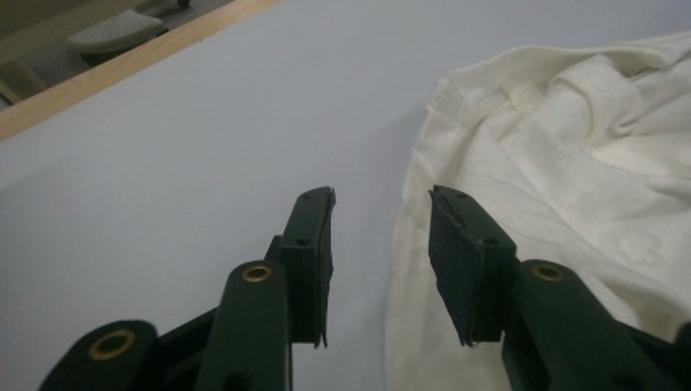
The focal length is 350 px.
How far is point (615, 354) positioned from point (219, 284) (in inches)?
5.93

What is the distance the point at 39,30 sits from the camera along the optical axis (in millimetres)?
1010

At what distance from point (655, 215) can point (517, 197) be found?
0.167ft

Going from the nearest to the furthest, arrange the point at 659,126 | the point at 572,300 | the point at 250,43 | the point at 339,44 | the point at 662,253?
the point at 572,300 → the point at 662,253 → the point at 659,126 → the point at 339,44 → the point at 250,43

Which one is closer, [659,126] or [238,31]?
[659,126]

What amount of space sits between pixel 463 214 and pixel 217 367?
0.212ft

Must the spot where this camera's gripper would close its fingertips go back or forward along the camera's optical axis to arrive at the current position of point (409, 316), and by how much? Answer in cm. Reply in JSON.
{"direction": "forward", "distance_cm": 2.2}

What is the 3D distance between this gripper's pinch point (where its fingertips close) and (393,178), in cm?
7.6

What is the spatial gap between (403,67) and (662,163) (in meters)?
0.152

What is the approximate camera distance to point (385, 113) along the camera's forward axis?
216 mm

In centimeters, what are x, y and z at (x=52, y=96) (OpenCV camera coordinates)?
(-27.2, -9.1, 32.5)

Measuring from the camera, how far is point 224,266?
169 mm

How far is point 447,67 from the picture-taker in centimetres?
23.4

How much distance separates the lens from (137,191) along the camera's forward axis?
207 millimetres

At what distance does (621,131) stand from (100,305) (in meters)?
0.267

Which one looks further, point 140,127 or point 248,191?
point 140,127

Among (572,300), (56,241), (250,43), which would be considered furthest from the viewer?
(250,43)

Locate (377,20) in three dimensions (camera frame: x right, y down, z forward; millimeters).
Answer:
(26, -142, 285)

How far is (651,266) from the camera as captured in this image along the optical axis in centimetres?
12.3

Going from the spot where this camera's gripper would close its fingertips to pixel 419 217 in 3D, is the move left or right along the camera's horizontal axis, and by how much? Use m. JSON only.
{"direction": "right", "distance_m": 0.025}

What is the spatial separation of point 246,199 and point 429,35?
182mm

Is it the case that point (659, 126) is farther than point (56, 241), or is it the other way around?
point (56, 241)

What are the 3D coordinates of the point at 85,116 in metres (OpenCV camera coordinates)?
(-0.195, -0.059, 0.263)

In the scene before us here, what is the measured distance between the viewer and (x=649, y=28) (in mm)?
230

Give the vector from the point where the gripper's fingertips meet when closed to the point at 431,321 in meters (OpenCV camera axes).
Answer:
(0.020, 0.039, 0.013)

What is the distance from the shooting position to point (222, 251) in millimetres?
174

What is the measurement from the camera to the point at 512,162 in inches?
6.73
